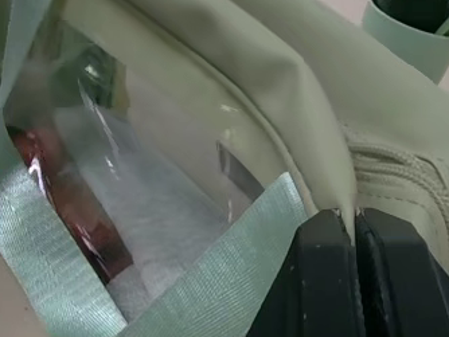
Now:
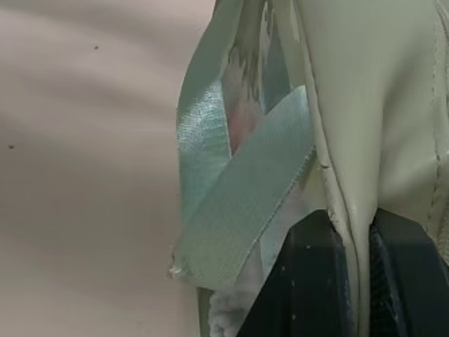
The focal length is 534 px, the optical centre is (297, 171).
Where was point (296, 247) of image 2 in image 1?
on the gripper
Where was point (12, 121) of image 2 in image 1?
out of view
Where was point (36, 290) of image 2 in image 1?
out of view
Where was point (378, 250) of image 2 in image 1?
on the gripper
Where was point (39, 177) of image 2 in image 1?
out of view
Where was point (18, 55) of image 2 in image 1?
out of view
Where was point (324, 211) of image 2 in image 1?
on the gripper
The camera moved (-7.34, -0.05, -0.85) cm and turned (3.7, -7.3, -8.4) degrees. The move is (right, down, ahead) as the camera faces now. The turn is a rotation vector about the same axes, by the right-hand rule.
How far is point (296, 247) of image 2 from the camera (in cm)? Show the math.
In image 1: it moves with the camera, so can't triangulate
Depth ≈ 7.8 cm
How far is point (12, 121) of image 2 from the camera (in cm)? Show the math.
In image 1: out of view, so can't triangulate
Depth ≈ 29.5 cm
